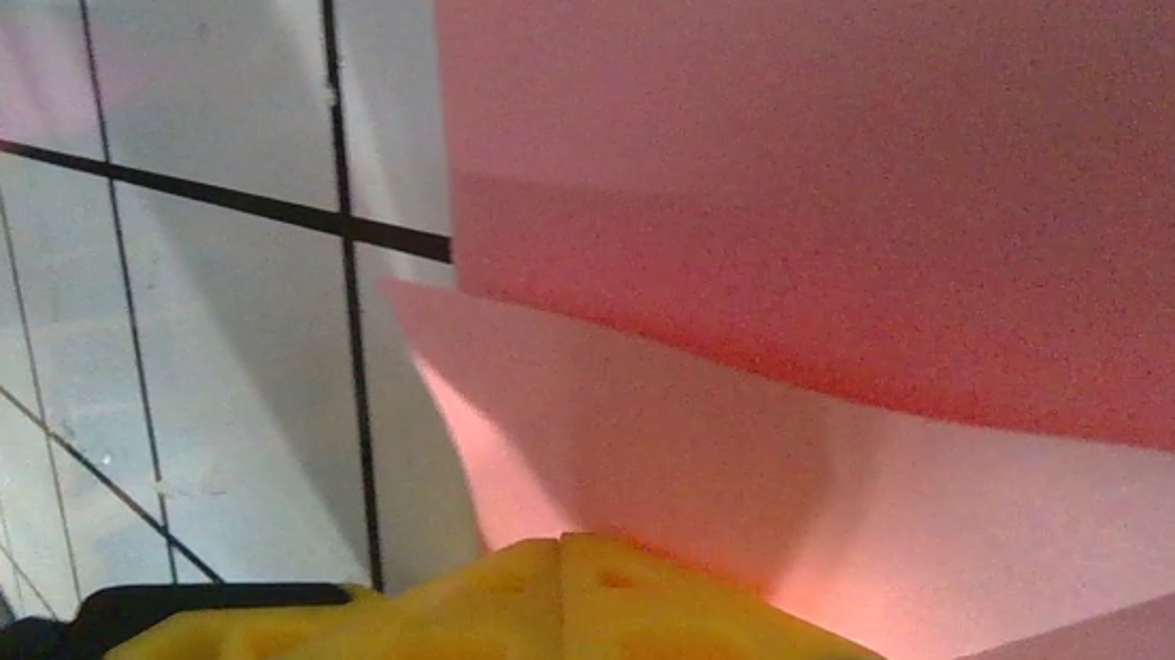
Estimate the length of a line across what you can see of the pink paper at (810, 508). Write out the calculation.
Physical span ≈ 8.8 cm
Opposite edges: (449, 427), (1174, 590)
Apparent span = sqrt((1174 - 449)^2 + (590 - 427)^2) = 743 px
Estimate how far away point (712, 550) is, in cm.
9.8
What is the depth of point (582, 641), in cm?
6.7
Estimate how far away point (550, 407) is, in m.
0.11
